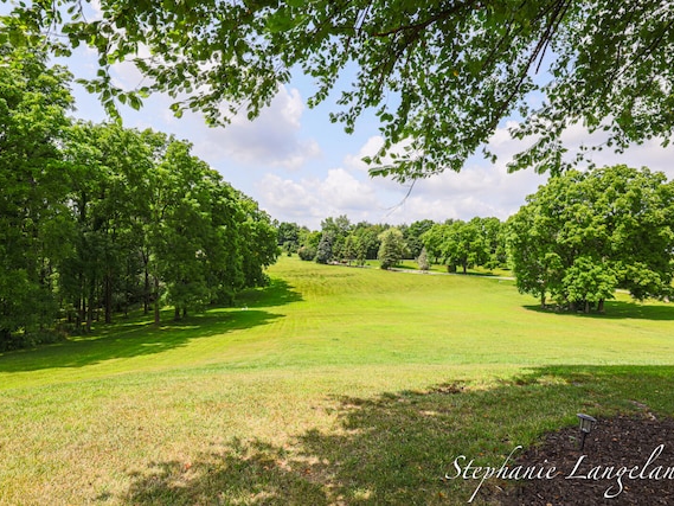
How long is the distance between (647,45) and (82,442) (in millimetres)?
9783

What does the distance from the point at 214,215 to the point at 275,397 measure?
2600 centimetres

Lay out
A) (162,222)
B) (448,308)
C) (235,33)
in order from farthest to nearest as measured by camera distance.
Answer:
(448,308) → (162,222) → (235,33)

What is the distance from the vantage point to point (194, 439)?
5002mm

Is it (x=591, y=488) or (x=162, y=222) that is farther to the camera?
(x=162, y=222)

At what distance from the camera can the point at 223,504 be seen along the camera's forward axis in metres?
3.53

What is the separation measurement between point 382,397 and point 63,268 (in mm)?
23149

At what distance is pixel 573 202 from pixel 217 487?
114ft

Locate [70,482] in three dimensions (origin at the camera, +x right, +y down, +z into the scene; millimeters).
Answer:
(-3058, 2646, 4011)

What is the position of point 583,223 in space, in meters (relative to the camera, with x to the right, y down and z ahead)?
(20.94, -2.49, 28.24)

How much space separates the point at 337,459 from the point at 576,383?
599 cm

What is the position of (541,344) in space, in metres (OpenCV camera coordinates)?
(9.85, 4.39, 16.03)

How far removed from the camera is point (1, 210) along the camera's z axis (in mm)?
16016

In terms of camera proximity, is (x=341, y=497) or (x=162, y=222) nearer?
(x=341, y=497)

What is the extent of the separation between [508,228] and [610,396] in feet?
106

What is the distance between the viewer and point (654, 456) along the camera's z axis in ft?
12.7

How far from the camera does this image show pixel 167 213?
2421 cm

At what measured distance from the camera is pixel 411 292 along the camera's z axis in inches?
1874

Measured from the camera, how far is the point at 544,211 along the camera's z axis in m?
30.2

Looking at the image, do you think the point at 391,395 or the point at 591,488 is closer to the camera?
the point at 591,488

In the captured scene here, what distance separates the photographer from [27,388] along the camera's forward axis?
30.4ft

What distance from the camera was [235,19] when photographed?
10.5 ft

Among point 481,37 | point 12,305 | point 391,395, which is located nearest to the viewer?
point 481,37
